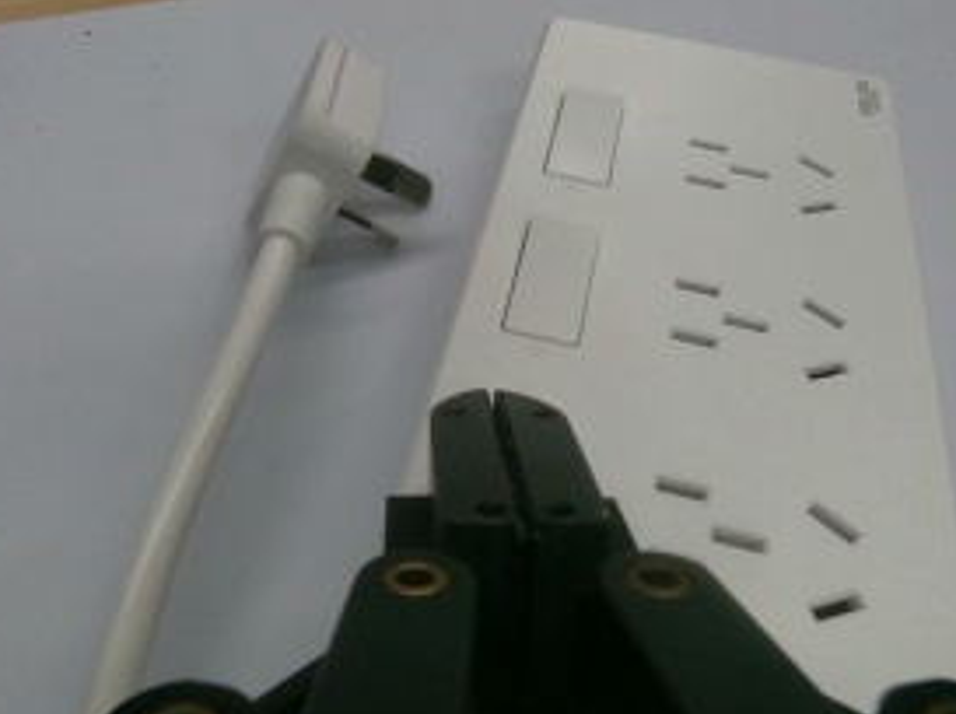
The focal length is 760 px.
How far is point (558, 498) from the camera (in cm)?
8.0
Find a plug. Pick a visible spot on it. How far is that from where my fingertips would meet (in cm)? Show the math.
Where the fingertips would meet: pixel (478, 467), depth ≈ 11.4 cm
Plug: pixel (323, 159), depth ≈ 15.1 cm
Forward = object depth − fingertip depth = 15.1 − 11.4 = 3.7 cm
Right of the fingertips ≈ -2.8 cm
Down from the fingertips ≈ -5.9 cm
Straight-line distance = √(forward² + right² + down²) = √(3.7² + (-2.8)² + (-5.9)²) = 7.5 cm
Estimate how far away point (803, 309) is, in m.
0.14
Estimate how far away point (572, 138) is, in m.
0.17
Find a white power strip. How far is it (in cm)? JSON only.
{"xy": [695, 302], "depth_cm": 14.1}
